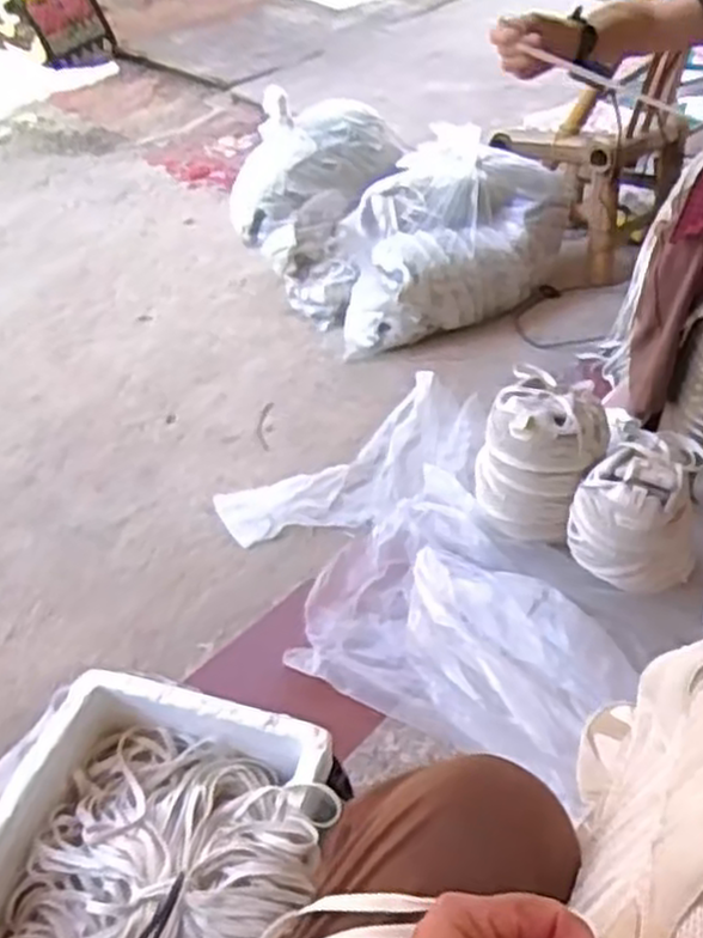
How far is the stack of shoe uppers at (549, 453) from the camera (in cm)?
117.7
